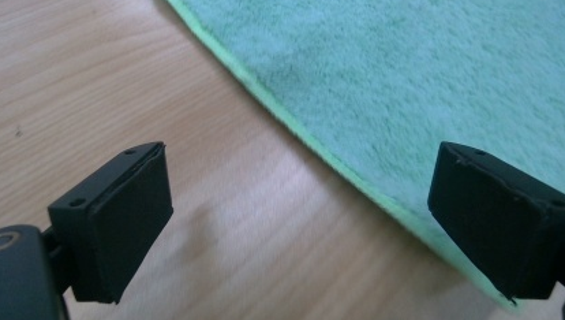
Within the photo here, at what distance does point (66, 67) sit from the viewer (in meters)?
0.149

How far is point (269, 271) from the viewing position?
0.112 metres

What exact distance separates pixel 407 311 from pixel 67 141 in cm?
15.8

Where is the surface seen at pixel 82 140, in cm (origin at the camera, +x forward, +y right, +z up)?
(13.3, -9.1, 0.9)

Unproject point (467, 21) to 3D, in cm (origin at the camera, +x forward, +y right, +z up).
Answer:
(17.0, 10.7, 8.0)

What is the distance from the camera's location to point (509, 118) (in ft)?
0.471

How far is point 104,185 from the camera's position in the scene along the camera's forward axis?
68 mm

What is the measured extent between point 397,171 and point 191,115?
0.320ft

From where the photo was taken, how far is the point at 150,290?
0.109 metres

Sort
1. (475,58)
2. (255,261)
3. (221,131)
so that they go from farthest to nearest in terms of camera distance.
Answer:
(475,58), (221,131), (255,261)

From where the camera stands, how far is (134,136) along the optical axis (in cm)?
13.4

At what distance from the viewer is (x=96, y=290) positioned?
0.215 feet

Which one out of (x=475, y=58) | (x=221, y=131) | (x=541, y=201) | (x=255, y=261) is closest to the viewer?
(x=541, y=201)

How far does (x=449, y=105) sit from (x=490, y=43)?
5.4 cm

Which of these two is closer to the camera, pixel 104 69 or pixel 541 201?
pixel 541 201

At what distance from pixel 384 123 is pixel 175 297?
115 millimetres

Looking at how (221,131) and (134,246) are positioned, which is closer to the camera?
(134,246)

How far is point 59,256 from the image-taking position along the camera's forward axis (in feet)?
0.198

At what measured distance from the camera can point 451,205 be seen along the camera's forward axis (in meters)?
0.087

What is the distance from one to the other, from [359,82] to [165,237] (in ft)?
0.377

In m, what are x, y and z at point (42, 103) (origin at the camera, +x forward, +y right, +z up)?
(0.140, -0.115, 0.027)

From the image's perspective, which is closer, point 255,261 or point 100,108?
point 255,261

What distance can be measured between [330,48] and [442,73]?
6.0 cm
